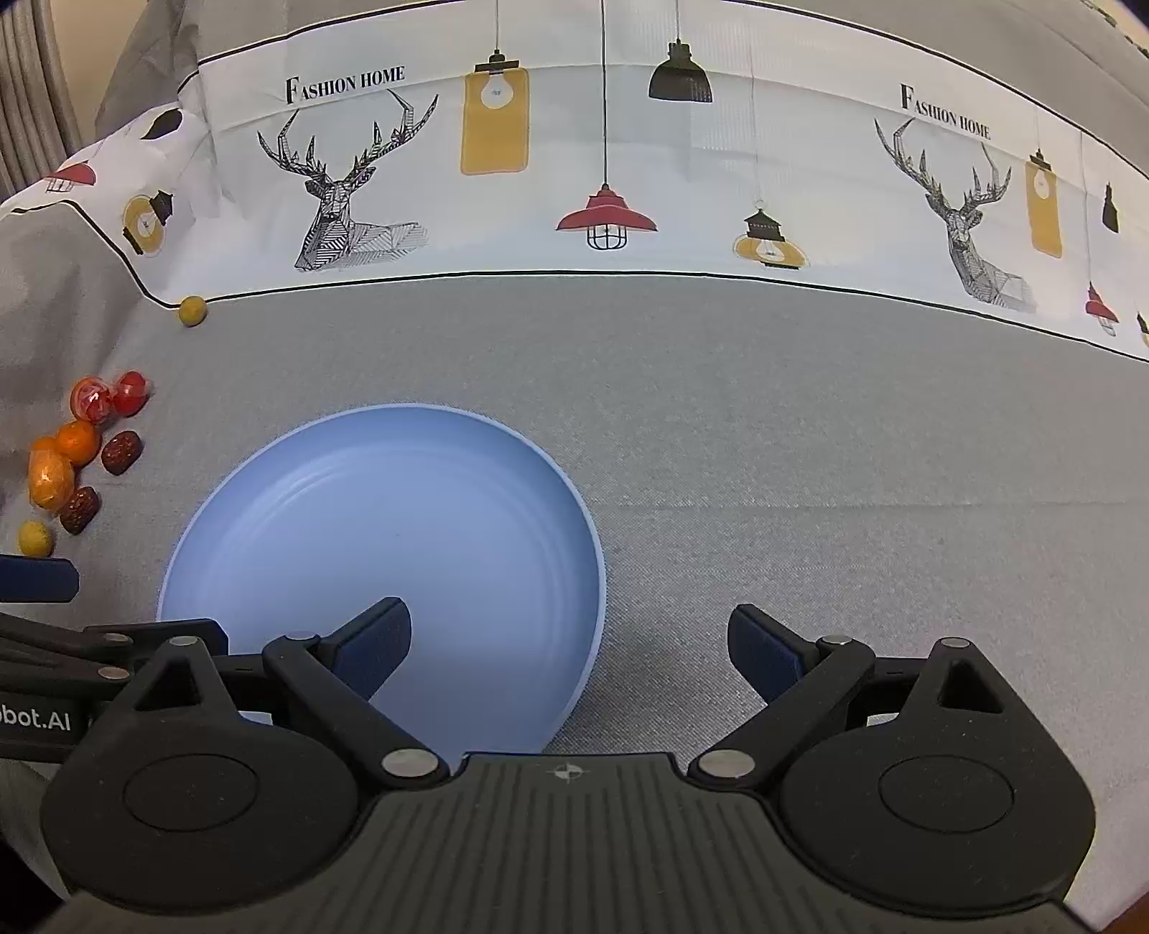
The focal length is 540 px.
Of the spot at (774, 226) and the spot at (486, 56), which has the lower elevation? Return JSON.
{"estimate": "spot at (774, 226)"}
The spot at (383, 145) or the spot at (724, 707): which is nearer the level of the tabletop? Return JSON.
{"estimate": "spot at (724, 707)"}
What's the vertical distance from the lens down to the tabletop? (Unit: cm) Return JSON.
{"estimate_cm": 20.3}
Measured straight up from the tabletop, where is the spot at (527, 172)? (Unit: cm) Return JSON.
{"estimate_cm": 4.2}
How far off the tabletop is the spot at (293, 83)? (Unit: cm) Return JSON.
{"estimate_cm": 15.5}
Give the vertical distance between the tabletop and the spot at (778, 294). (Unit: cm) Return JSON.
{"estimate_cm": 0.0}
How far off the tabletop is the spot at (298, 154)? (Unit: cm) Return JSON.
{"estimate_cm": 7.8}
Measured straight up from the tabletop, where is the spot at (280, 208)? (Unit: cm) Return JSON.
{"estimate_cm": 3.4}
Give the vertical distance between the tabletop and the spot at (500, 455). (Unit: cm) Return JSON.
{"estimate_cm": 1.7}
